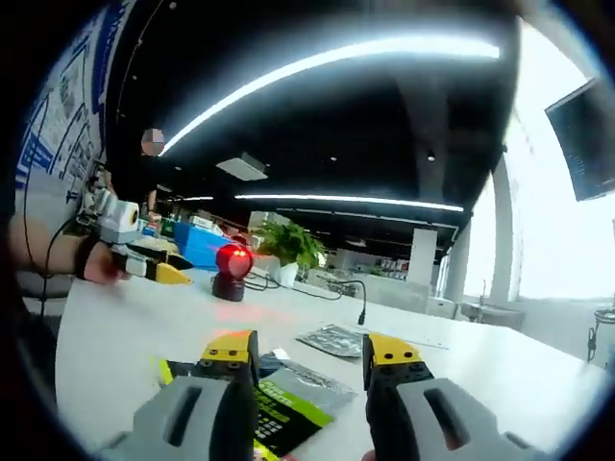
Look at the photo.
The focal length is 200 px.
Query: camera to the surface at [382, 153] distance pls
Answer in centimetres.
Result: Approximately 285.5cm.
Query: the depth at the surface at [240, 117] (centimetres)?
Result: Approximately 264.1cm.
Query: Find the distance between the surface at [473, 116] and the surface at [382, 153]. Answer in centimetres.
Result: Straight line: 154.7cm.
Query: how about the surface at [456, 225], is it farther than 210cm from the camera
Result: Yes
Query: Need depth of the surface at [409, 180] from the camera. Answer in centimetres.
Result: 328.1cm from the camera.
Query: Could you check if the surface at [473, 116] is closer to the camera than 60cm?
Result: No
